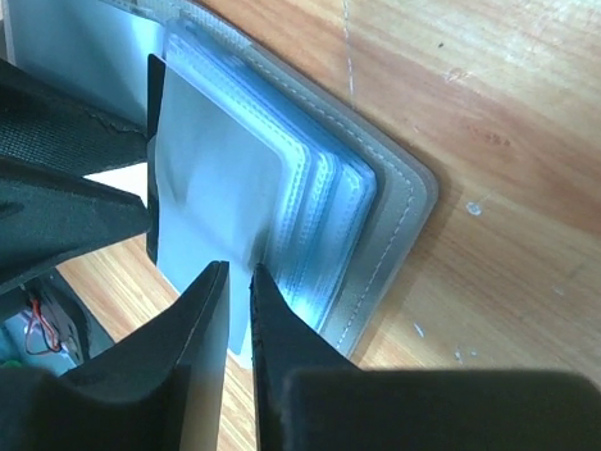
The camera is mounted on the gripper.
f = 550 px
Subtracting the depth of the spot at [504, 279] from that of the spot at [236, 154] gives 1 in.
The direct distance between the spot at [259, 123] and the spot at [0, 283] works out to 4 in.
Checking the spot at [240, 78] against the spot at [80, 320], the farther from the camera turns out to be the spot at [80, 320].
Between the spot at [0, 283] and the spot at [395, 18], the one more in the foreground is the spot at [395, 18].
